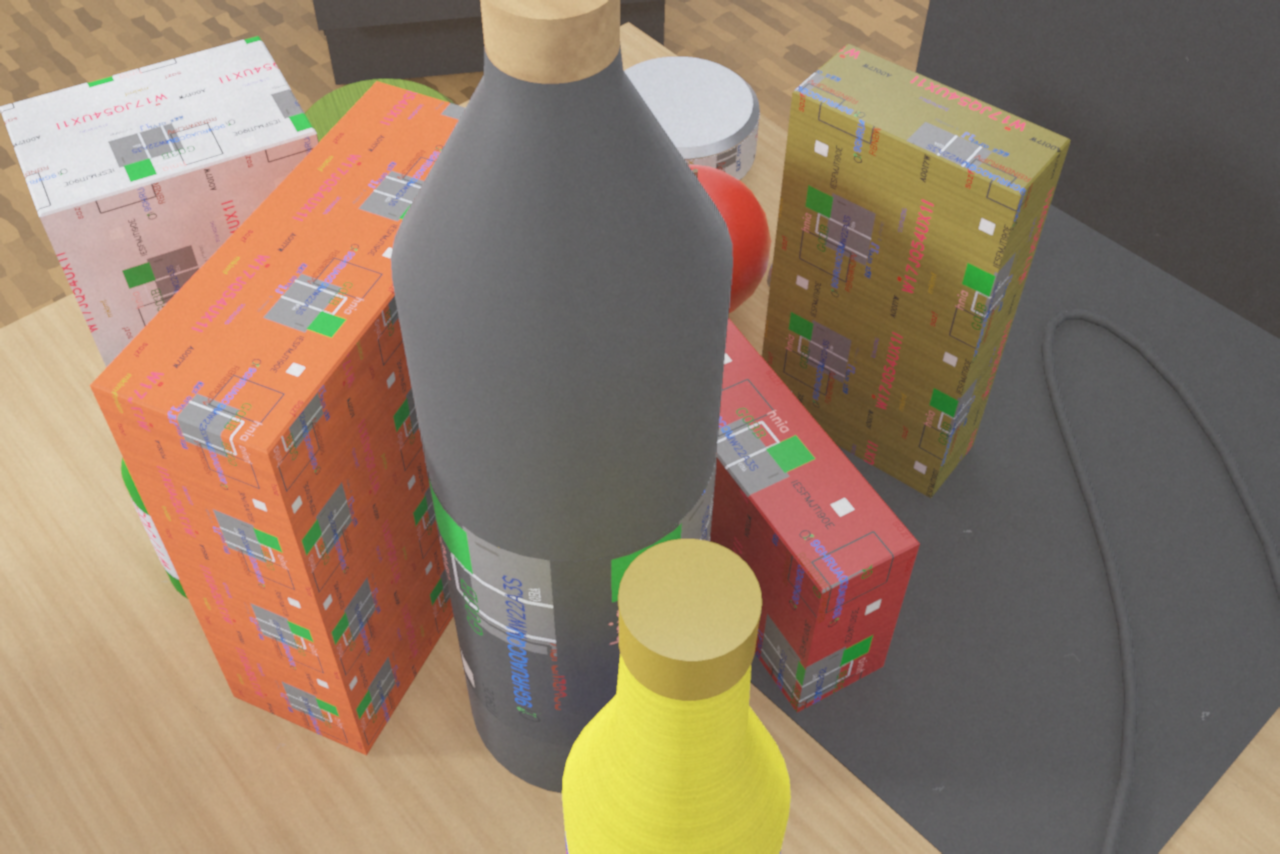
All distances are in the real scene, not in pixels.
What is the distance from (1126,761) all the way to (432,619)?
268mm

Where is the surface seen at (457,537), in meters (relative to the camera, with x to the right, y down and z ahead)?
(-0.054, 0.032, 0.396)

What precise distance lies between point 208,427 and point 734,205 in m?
0.306

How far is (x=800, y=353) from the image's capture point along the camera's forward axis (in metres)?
0.579

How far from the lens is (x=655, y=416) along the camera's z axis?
1.120ft

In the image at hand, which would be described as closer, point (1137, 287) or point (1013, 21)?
point (1137, 287)

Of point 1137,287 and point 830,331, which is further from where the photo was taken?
point 1137,287

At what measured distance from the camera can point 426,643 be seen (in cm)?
52.7

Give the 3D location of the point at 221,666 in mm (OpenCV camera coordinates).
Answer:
(-156, 89, 503)

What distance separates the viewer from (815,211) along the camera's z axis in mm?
519

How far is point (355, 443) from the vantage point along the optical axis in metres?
0.413

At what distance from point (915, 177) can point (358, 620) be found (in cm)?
24.8

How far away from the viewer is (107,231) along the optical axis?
46.6cm

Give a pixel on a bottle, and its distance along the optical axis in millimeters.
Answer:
(559,365), 318 millimeters

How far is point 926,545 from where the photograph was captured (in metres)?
0.570

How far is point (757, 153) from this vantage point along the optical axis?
0.735 meters

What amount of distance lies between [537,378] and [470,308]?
0.023 meters

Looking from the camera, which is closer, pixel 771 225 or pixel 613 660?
pixel 613 660
